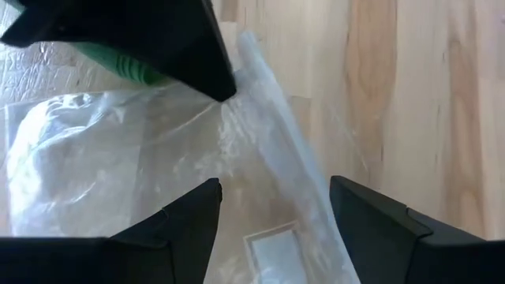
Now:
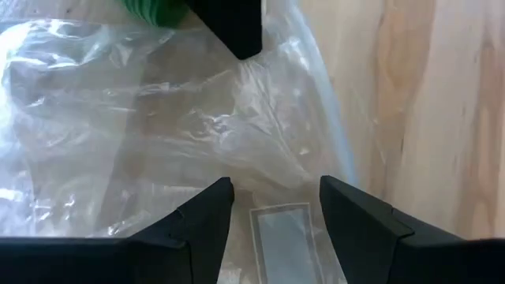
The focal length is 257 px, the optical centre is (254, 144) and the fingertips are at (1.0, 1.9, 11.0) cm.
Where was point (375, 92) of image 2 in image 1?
[349, 105]
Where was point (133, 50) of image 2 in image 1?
[127, 109]
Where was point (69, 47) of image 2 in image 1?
[78, 116]
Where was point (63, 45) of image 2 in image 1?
[73, 115]
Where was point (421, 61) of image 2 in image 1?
[391, 68]
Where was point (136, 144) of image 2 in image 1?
[145, 187]
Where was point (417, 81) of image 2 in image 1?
[389, 87]
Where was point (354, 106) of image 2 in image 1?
[331, 121]
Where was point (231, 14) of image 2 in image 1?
[202, 71]
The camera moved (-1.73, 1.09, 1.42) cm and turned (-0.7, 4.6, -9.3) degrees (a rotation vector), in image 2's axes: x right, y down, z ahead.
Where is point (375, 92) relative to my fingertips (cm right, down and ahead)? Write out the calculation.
Match in image 1: (349, 105)
Lens distortion: small
Without the rotation = (349, 105) rotated by (0.7, -4.6, 9.3) degrees = (332, 117)
Shift in x = 332 − 375 = -43 px
Pixels from centre = 332 − 254 = 78 px
Depth = (focal length × move right − pixels from centre × move ahead) / shift = (257 × (-1.73) − 78 × 1.42) / (-43) = (-444.61 − 110.76) / (-43) = -555.37 / (-43) = 12.9 cm
Right of the camera = (x − centre x) × depth / focal length = (375 − 254) × 12.9 / 257 = 6.1 cm
Down from the camera = (y − centre y) × depth / focal length = (92 − 144) × 12.9 / 257 = -2.6 cm
Offset = (right, down, depth) − fingertips = (6.1, -2.6, 12.9) − (1.0, 1.9, 11.0) = (5.1, -4.5, 1.9) cm
Between the fingers? no
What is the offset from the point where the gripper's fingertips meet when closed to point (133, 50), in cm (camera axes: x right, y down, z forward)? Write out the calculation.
Match in image 1: (127, 109)
Lens distortion: small
Without the rotation = (127, 109) rotated by (0.7, -4.6, 9.3) degrees = (108, 81)
Shift in y = 81 − 50 = 31 px
Pixels from centre = 81 − 144 = -63 px
Depth = (focal length × move down − pixels from centre × move ahead) / shift = (257 × 1.09 − (-63) × 1.42) / 31 = (280.13 − (-89.46)) / 31 = 369.59 / 31 = 11.9 cm
Right of the camera = (x − centre x) × depth / focal length = (133 − 254) × 11.9 / 257 = -5.6 cm
Down from the camera = (y − centre y) × depth / focal length = (50 − 144) × 11.9 / 257 = -4.4 cm
Offset = (right, down, depth) − fingertips = (-5.6, -4.4, 11.9) − (1.0, 1.9, 11.0) = (-6.6, -6.3, 0.9) cm
Between the fingers? no
